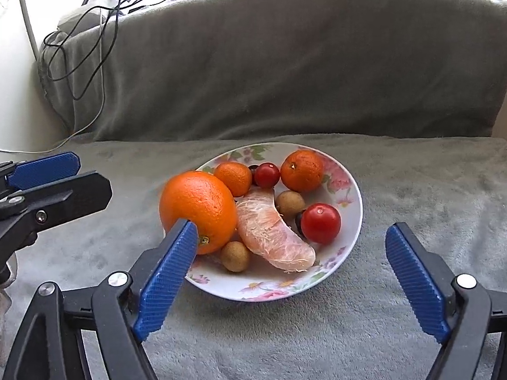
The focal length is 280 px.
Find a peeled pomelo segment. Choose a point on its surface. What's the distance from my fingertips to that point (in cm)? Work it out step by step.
Where the fingertips would meet: pixel (291, 226), depth ~ 12.9 cm
Peeled pomelo segment: pixel (277, 235), depth ~ 20.6 cm
Ahead = object depth - fingertip depth = 20.6 - 12.9 = 7.7 cm
Right of the fingertips ~ -1.1 cm
Down from the fingertips ~ 2.9 cm
Total distance = sqrt(ahead**2 + right**2 + down**2) = sqrt(7.7**2 + (-1.1)**2 + 2.9**2) = 8.3 cm
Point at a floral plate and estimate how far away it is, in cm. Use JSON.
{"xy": [346, 226], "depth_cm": 21.4}
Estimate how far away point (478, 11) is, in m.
0.239
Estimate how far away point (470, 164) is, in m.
0.277
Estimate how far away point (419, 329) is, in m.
0.152
